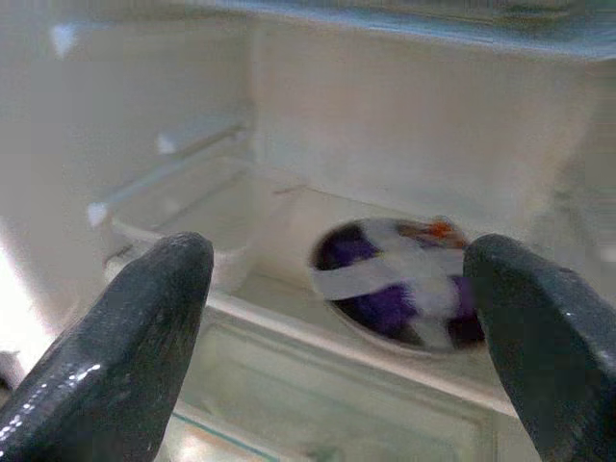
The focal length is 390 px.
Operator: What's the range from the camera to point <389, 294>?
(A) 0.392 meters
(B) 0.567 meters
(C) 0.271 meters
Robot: C
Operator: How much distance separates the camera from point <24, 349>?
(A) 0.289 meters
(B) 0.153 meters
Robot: A
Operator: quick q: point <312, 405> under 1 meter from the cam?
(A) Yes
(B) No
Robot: A
